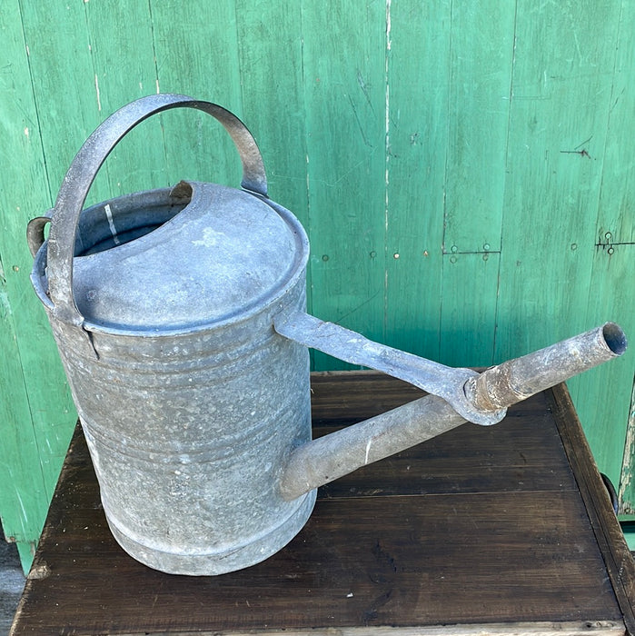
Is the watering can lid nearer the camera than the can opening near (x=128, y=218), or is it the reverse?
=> the watering can lid
